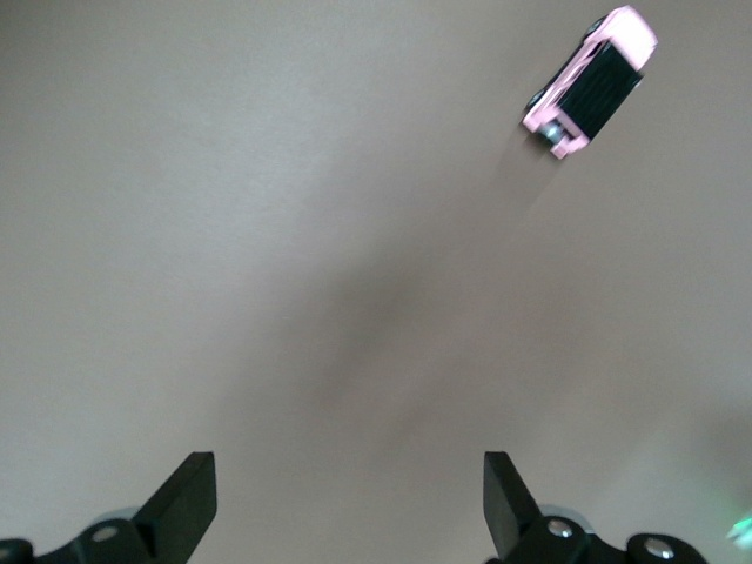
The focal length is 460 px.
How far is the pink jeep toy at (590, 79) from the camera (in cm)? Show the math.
True size: about 5.5 cm
Endpoints: (567, 60), (621, 104)
Size in pixels = sqrt((621 - 567)^2 + (104 - 60)^2) = 70 px
Distance from the camera = focal length * true size / size in pixels = 460 * 5.5 / 70 = 36.1 cm
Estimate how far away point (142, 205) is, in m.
0.344
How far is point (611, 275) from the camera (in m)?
0.414
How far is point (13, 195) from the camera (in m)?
0.329
